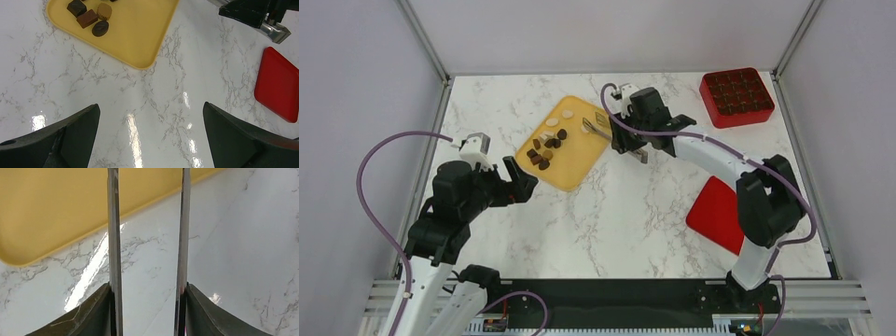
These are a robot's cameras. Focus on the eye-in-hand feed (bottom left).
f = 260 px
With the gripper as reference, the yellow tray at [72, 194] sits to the left.
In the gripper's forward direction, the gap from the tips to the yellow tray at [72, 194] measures 13.8 centimetres.
